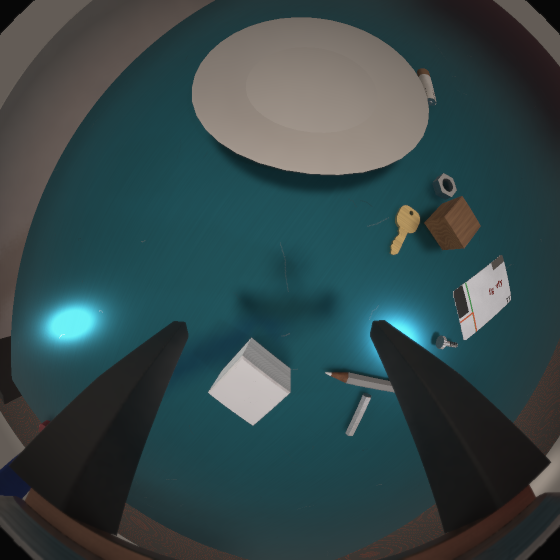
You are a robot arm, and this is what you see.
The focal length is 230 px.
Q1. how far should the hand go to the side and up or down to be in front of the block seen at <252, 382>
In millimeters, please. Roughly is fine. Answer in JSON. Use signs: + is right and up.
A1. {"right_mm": -17, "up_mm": -51}

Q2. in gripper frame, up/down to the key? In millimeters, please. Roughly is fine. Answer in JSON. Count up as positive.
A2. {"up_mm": 40}

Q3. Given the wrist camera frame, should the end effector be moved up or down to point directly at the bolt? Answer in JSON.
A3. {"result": "down"}

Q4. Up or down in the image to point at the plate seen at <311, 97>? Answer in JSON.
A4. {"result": "up"}

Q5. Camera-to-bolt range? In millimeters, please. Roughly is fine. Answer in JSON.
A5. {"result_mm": 159}

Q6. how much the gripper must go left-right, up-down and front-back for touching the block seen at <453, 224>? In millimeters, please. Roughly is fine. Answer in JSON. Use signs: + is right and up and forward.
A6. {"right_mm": 129, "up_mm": 49, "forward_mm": 51}

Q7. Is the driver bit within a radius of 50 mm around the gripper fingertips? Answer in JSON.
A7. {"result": false}

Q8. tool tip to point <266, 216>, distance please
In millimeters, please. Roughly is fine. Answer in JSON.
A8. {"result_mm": 96}

